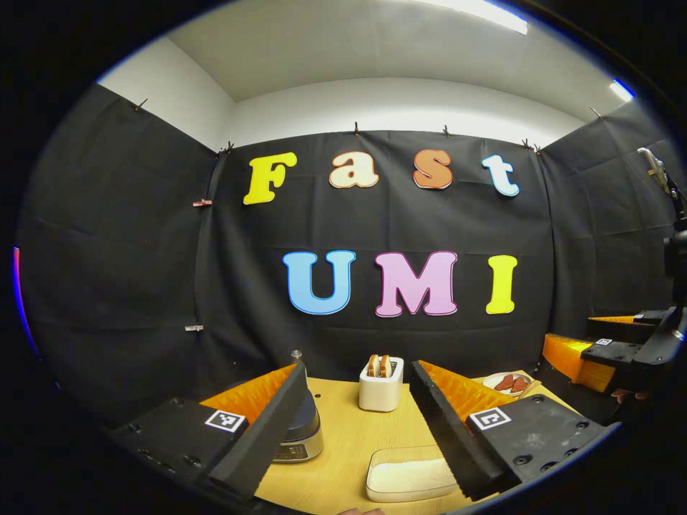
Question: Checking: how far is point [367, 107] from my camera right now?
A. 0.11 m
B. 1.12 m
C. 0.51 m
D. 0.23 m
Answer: B. 1.12 m

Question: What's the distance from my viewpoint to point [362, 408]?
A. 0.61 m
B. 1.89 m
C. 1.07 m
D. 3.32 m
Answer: A. 0.61 m

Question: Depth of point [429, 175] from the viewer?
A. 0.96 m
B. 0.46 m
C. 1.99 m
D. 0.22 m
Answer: A. 0.96 m

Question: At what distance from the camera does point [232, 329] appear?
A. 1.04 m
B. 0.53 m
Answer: A. 1.04 m

